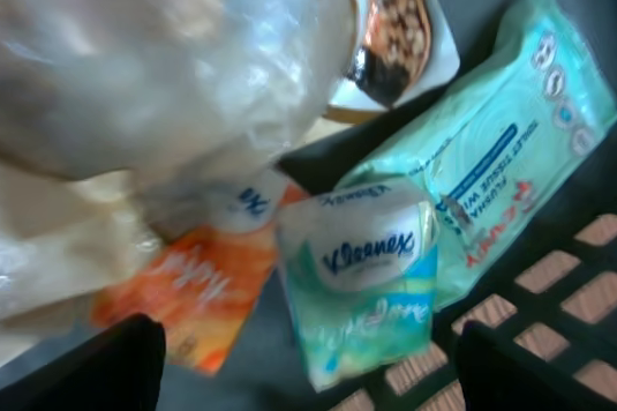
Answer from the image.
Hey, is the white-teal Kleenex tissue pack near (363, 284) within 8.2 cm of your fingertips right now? yep
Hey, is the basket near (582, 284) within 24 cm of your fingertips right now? yep
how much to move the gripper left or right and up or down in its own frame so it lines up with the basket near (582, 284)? right 11.2 cm / down 2.3 cm
